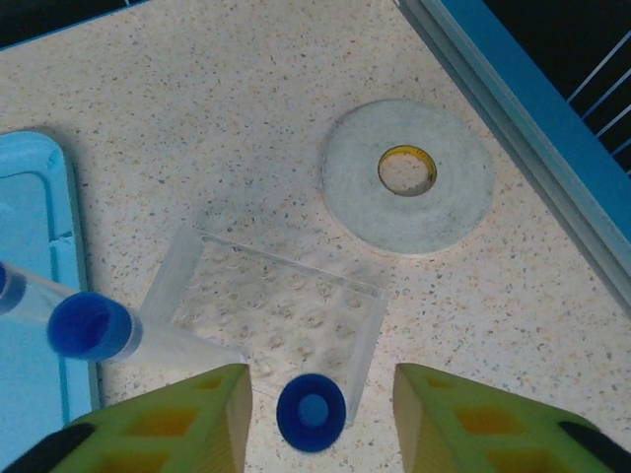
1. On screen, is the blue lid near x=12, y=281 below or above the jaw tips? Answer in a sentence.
The blue lid near x=12, y=281 appears above the jaw tips in the picture.
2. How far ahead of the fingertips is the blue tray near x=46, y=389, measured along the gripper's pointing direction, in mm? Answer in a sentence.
The gripper's remaining advance to be level with the blue tray near x=46, y=389 is 99 millimeters.
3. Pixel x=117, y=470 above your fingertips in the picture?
No.
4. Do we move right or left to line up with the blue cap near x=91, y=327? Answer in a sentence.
For alignment with the blue cap near x=91, y=327, the direction of travel is left.
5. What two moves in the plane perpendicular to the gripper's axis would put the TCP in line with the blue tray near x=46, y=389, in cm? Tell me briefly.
You'd move 16.6 centimeters left and 11.2 centimeters down.
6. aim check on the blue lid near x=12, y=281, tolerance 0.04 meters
no
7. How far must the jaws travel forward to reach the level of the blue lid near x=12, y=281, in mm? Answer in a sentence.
Along the tool axis, the blue lid near x=12, y=281 sits beyond the tool tip by 15 millimeters.
